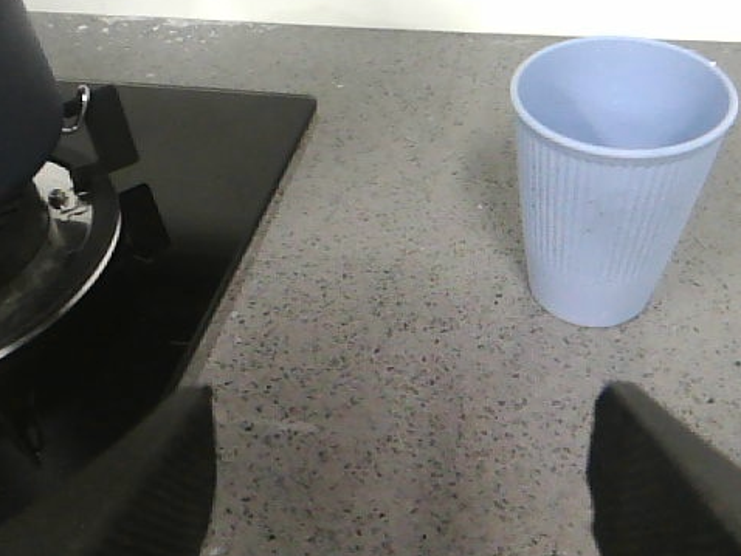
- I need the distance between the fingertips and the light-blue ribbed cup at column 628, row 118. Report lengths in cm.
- 22.2 cm
